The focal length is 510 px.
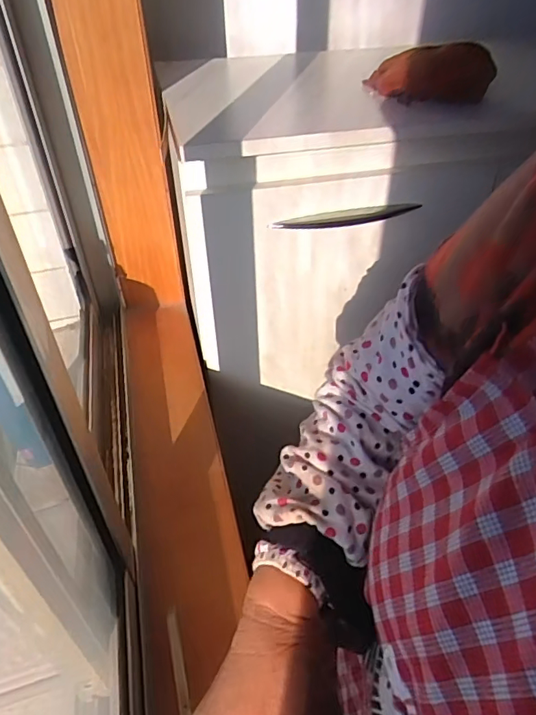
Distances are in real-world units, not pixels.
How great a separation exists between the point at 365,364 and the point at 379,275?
1.410ft

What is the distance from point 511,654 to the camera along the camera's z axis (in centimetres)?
20.6

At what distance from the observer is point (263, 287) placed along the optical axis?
2.479 feet

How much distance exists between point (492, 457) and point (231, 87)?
0.70m

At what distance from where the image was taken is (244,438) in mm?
829

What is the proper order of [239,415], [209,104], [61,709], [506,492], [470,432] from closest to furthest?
[506,492], [470,432], [61,709], [209,104], [239,415]

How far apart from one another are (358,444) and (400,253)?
460mm

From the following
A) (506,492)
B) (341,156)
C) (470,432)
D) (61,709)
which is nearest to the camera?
(506,492)

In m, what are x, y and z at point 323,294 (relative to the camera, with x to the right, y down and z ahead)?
(0.085, -0.096, 0.782)

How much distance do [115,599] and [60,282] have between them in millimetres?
599

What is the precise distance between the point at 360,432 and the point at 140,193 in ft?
2.00

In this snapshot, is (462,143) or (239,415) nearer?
(462,143)

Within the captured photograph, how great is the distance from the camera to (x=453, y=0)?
96.5 cm

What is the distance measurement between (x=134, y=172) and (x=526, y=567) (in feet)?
2.51

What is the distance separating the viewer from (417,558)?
260 mm

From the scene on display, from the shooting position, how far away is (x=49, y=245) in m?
0.85

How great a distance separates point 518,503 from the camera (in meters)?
0.21

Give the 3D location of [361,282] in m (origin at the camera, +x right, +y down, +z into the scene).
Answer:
(0.143, -0.115, 0.777)

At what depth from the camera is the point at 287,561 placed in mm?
343

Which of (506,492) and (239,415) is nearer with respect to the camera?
(506,492)

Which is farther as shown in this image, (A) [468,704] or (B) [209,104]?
(B) [209,104]

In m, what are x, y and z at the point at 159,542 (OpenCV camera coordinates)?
(-0.130, 0.222, 0.609)

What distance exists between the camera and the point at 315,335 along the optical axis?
2.731 ft
